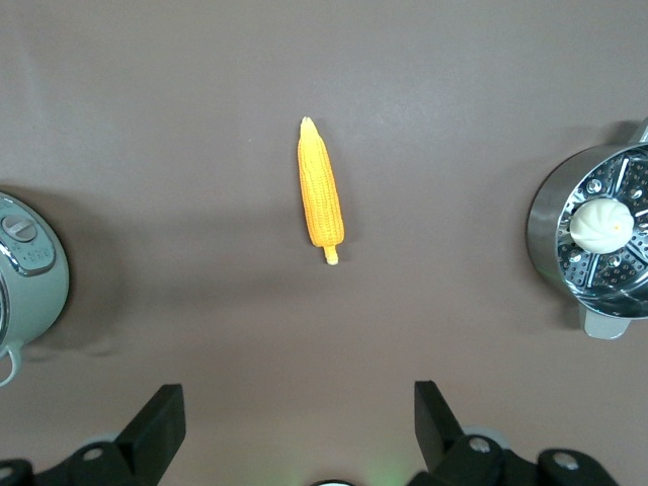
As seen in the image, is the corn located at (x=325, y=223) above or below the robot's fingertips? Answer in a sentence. The corn located at (x=325, y=223) appears above the robot's fingertips in the image.
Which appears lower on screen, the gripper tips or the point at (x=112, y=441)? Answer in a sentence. In the camera image, the point at (x=112, y=441) appears lower than the gripper tips.
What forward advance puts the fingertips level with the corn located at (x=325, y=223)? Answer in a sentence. The forward distance from the fingertips along the approach axis to the corn located at (x=325, y=223) is 382 millimetres.
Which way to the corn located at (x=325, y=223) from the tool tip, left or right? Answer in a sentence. The corn located at (x=325, y=223) is positioned to the gripper's right.
